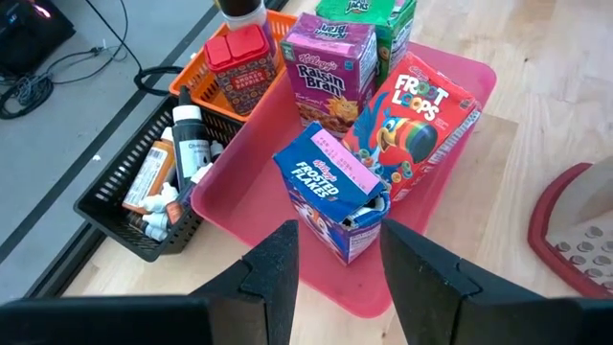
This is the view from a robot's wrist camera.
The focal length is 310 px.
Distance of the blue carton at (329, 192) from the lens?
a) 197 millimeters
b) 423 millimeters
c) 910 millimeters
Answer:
a)
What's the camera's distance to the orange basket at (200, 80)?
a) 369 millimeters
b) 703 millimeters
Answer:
a)
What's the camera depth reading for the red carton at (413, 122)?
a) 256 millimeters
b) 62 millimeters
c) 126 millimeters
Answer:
a)
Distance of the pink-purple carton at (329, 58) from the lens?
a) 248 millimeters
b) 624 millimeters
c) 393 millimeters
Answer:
a)
